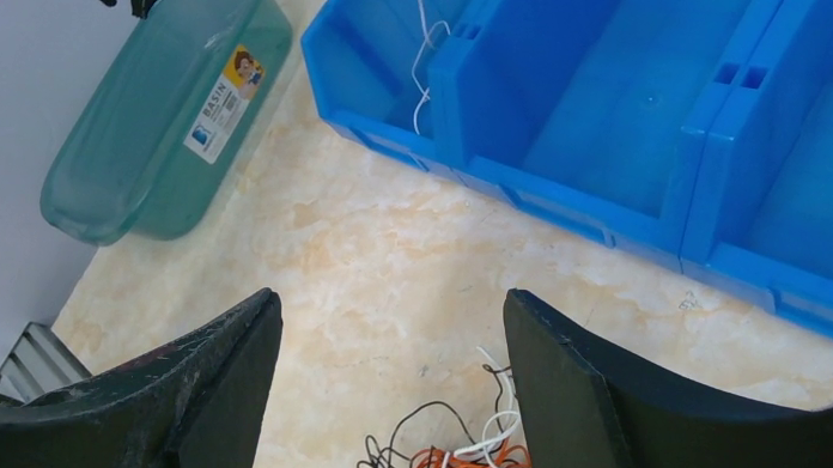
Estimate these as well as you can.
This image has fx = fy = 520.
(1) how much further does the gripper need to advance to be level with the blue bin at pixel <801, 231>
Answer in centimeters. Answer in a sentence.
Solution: Only counting the approach direction, the blue bin at pixel <801, 231> is forward of the fingertip plane by 9.6 cm.
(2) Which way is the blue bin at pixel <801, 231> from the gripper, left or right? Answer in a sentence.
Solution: In the photo, the blue bin at pixel <801, 231> is found to the right of the gripper.
